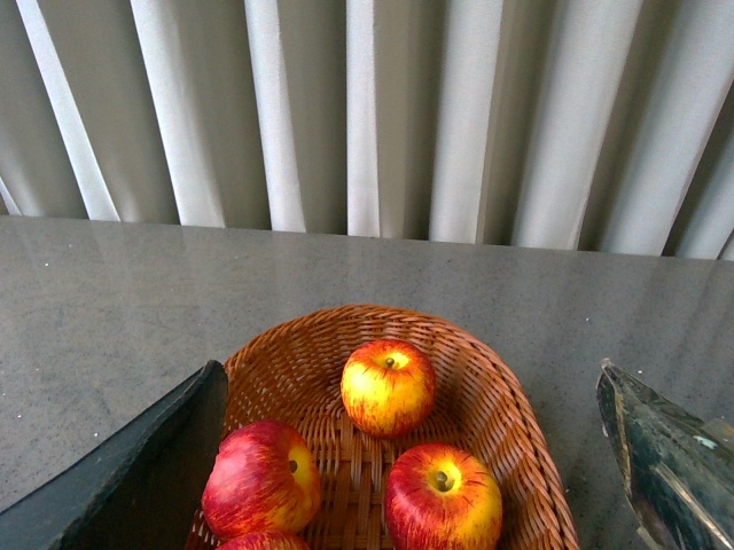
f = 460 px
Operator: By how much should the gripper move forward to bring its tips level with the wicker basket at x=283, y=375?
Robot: About 22.6 cm.
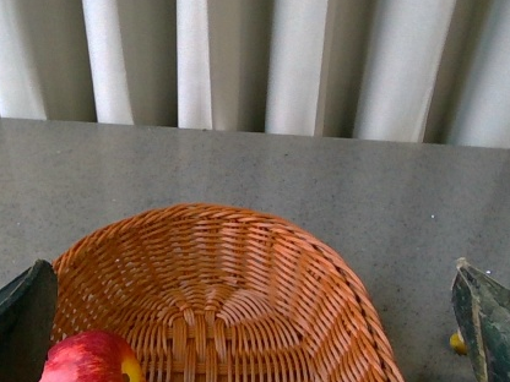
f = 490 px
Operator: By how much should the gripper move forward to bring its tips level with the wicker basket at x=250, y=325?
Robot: About 19.5 cm.
